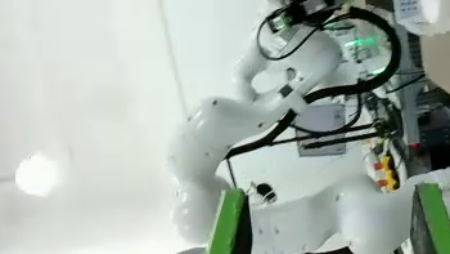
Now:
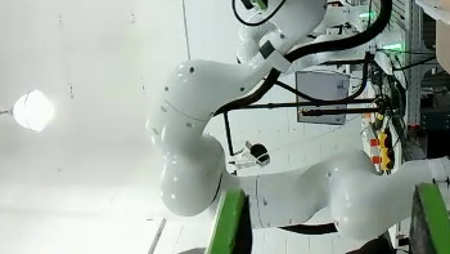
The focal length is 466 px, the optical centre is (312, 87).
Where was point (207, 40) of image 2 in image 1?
[200, 88]
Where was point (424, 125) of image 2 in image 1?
[424, 143]
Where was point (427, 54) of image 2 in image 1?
[417, 73]
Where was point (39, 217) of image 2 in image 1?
out of view
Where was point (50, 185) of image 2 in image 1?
[62, 248]
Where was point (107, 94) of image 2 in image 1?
[107, 152]
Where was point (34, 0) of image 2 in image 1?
[24, 66]
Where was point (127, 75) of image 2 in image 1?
[126, 131]
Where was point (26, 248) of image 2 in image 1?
out of view
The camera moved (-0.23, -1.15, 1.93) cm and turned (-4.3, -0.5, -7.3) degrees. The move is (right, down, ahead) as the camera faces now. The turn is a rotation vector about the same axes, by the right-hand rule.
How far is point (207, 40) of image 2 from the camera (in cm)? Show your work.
In image 1: (200, 88)
Lens distortion: small
Without the rotation = (200, 88) rotated by (4.3, 0.5, 7.3) degrees = (207, 39)
Parallax in y = 39 − 40 = -1 px, too small to triangulate
Depth ≈ 444.2 cm
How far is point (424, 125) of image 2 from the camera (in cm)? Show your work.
In image 1: (424, 143)
Lens distortion: small
Without the rotation = (424, 143) rotated by (4.3, 0.5, 7.3) degrees = (422, 122)
Parallax in y = 122 − 125 = -3 px, too small to triangulate
Depth ≈ 211.3 cm
